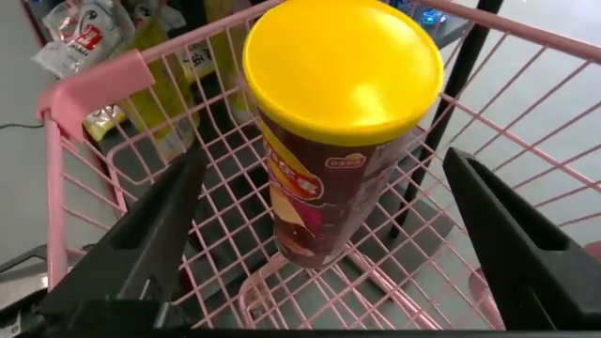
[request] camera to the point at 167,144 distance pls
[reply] Around 44.7 cm.
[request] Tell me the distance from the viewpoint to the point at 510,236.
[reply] Estimated at 8.0 cm.
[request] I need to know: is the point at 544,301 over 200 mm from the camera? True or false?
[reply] False.
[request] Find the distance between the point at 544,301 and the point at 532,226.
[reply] About 2.1 cm apart.
